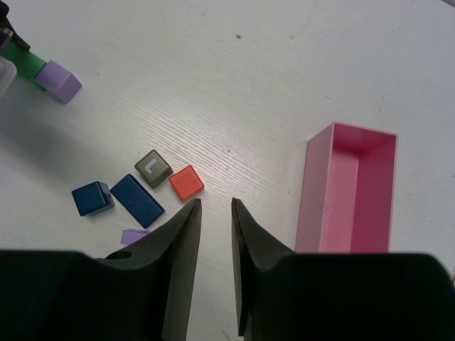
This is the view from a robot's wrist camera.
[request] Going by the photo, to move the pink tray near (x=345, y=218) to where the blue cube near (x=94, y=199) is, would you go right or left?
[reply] Left
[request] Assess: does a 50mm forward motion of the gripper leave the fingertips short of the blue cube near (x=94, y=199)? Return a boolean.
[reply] True
